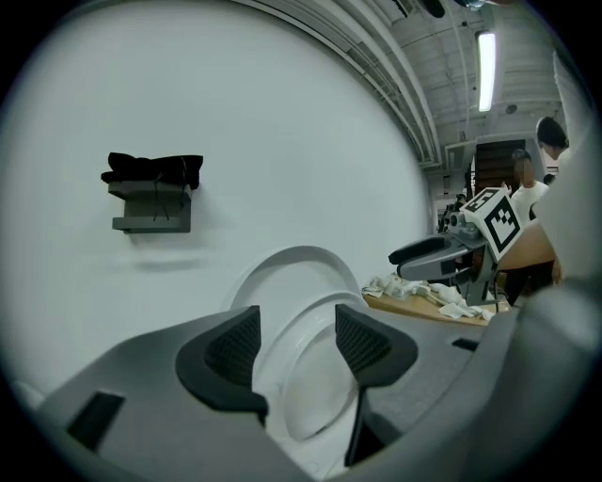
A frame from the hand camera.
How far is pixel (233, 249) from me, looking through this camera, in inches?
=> 14 inches
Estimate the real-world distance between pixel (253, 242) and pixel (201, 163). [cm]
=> 24 centimetres
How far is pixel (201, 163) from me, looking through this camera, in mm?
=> 240 millimetres
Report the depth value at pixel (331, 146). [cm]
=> 61 centimetres
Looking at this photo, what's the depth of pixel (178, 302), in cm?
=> 27 centimetres
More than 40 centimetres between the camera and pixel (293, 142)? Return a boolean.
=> true
